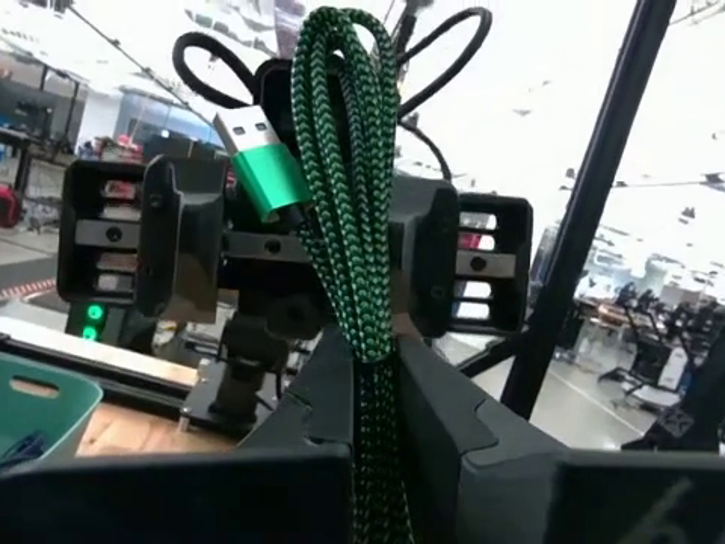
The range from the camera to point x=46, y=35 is 437.8 cm.
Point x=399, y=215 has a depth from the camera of 19.8 cm.
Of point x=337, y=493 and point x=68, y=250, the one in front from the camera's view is point x=337, y=493.
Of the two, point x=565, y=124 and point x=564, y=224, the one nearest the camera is point x=564, y=224.
